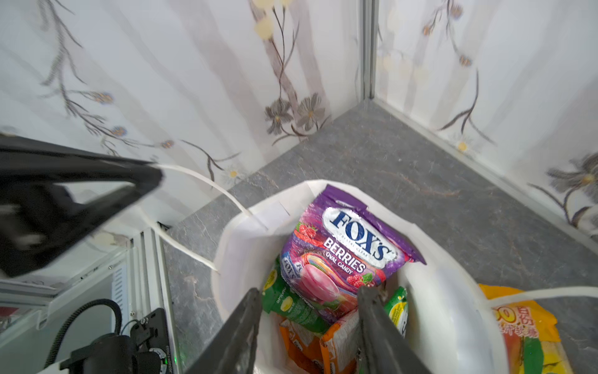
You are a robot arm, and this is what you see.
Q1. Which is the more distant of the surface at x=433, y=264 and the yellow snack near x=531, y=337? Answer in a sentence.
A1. The farther one is the yellow snack near x=531, y=337.

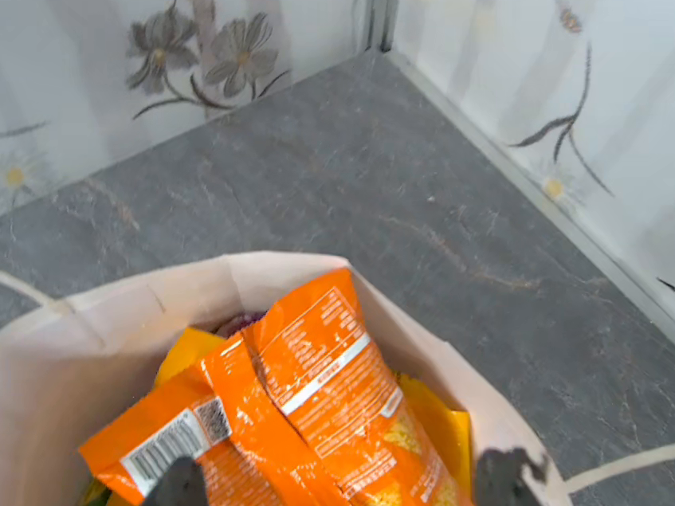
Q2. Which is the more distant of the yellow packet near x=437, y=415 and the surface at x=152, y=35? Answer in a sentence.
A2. The farther one is the surface at x=152, y=35.

